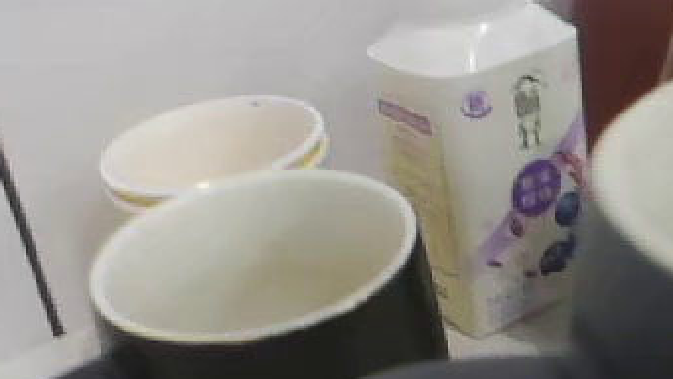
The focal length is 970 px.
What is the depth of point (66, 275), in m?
0.375
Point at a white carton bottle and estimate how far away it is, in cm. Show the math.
Position in the image: (476, 68)
Endpoints: (385, 150), (580, 122)
Size in pixels = √((580 - 385)² + (150 - 122)²) = 197 px
True size ≈ 6.4 cm
Depth = focal length × true size / size in pixels = 970 × 6.4 / 197 = 31.5 cm
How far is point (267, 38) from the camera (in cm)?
38.7
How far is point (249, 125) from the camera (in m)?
0.330
